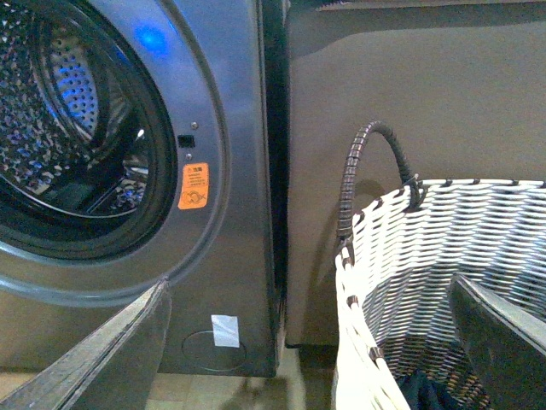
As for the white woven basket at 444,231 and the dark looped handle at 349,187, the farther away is the white woven basket.
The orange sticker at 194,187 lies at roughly 42 cm from the camera.
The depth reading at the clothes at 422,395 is 48 cm.
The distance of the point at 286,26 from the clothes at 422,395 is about 51 cm.
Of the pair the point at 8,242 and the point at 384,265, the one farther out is the point at 8,242.
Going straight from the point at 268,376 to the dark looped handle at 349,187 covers 47 cm.
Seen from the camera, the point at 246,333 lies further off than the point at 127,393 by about 47 cm.
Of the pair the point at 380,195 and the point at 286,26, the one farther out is the point at 380,195.
